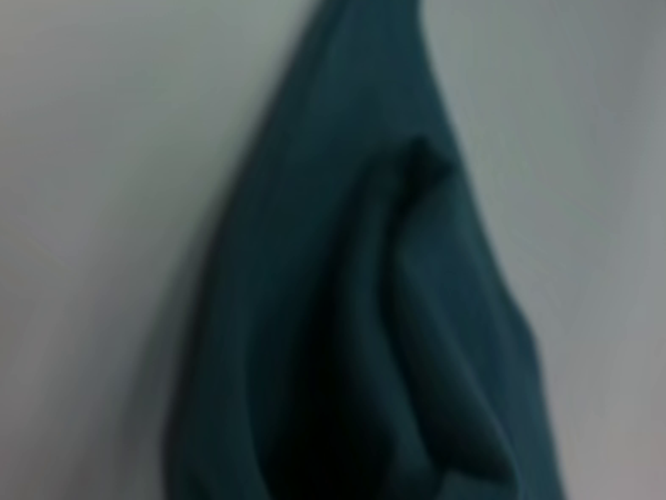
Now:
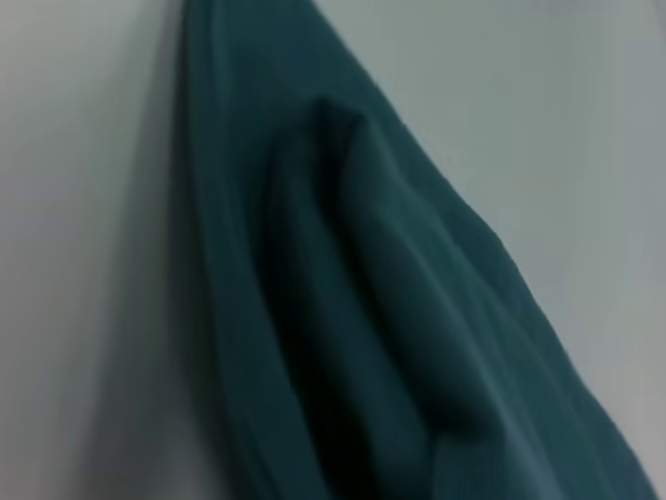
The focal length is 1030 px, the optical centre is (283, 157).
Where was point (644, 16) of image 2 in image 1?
out of view
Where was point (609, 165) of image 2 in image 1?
[628, 297]
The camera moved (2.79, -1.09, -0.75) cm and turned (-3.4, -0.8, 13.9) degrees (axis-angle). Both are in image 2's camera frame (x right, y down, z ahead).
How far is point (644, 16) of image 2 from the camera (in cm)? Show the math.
Match in image 1: out of view, so can't triangulate
Depth ~ 93.4 cm
